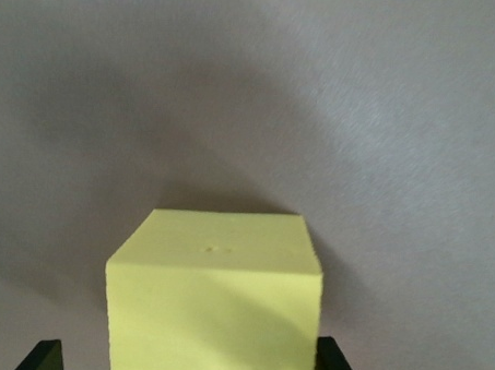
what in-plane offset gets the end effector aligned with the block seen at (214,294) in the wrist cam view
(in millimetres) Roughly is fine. right 10; up 35
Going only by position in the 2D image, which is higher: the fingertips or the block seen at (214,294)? the block seen at (214,294)
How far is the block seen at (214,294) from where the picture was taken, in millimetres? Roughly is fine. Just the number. 123
